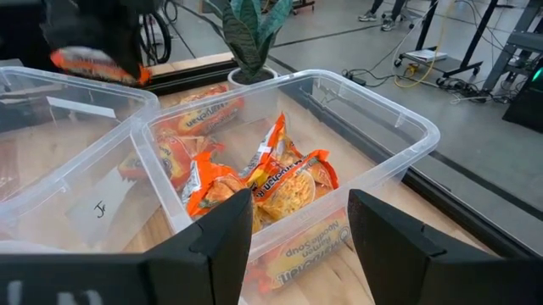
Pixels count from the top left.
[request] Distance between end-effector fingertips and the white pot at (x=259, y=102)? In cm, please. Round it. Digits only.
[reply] 27
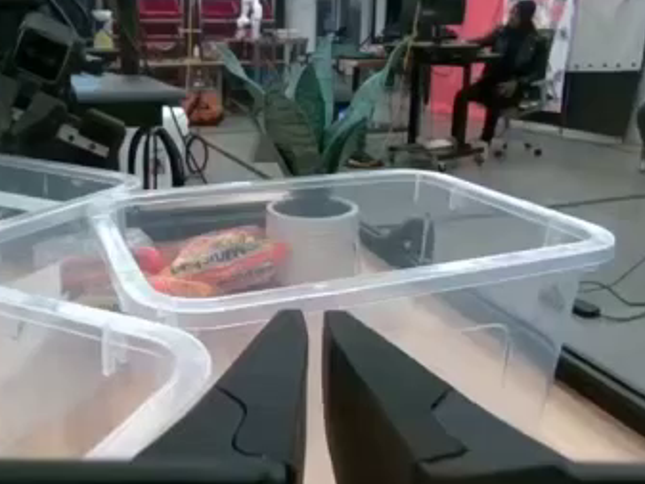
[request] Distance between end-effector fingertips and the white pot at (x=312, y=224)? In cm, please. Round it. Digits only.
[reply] 35
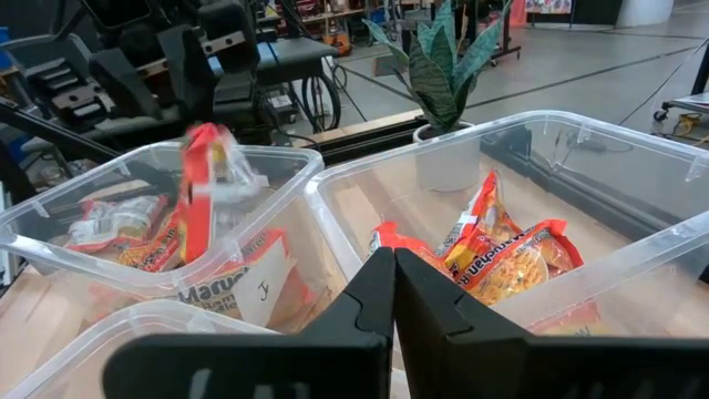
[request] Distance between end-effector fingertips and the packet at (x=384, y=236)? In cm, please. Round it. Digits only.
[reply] 19
